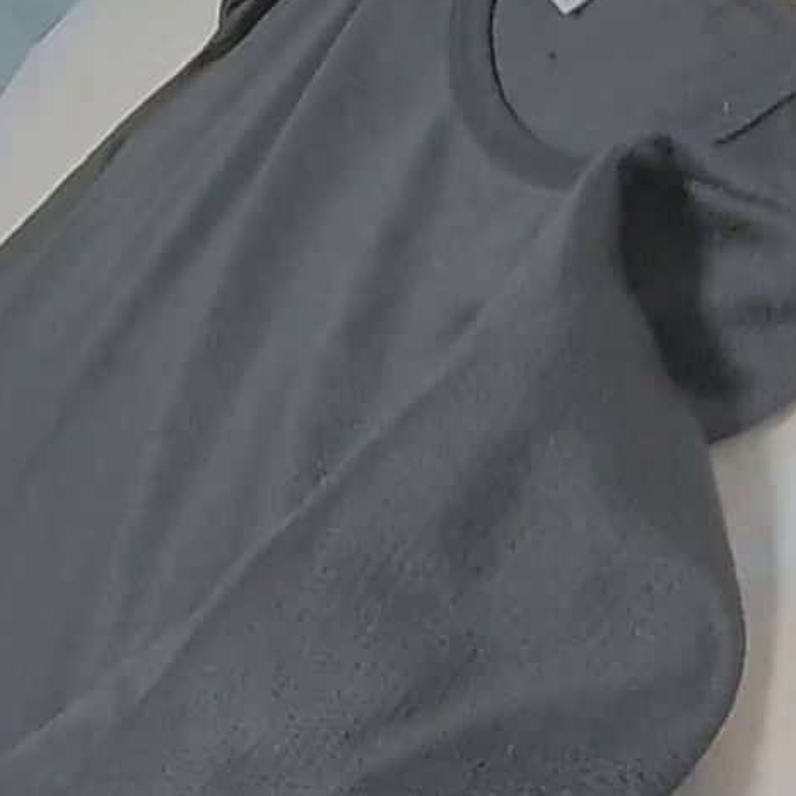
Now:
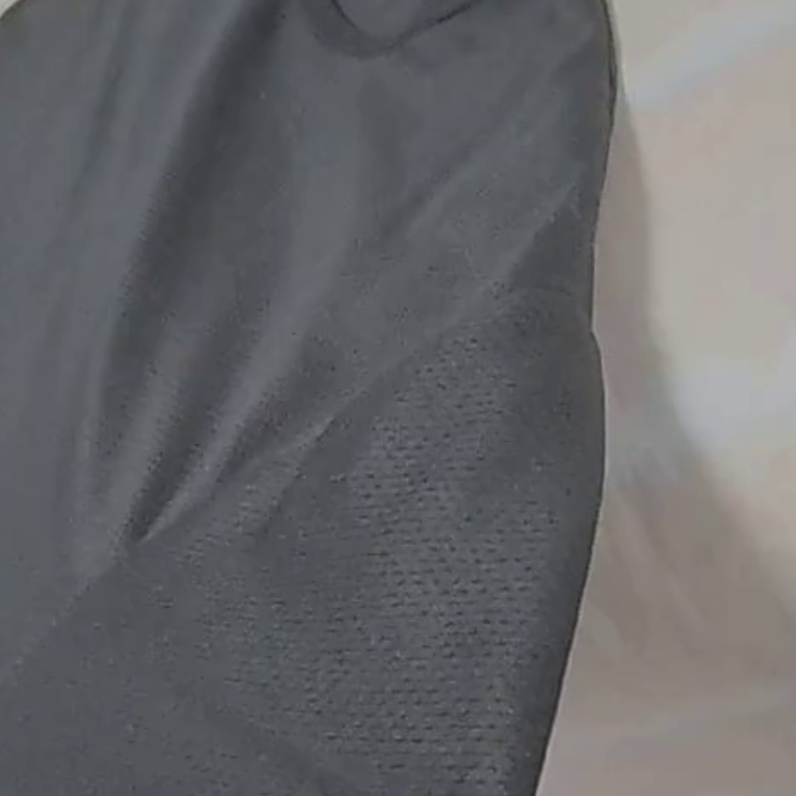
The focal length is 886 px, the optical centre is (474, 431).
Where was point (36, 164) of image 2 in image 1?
[114, 361]
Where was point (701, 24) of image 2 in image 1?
out of view
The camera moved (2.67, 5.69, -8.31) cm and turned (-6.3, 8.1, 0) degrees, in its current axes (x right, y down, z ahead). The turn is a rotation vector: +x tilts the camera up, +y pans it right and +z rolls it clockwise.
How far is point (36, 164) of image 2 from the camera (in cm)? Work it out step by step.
Match in image 1: (114, 361)
Lens distortion: too large to triangulate
Depth by eye ≈ 32.8 cm
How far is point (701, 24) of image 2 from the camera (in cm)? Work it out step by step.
Match in image 1: out of view, so can't triangulate
Depth by eye ≈ 18.0 cm
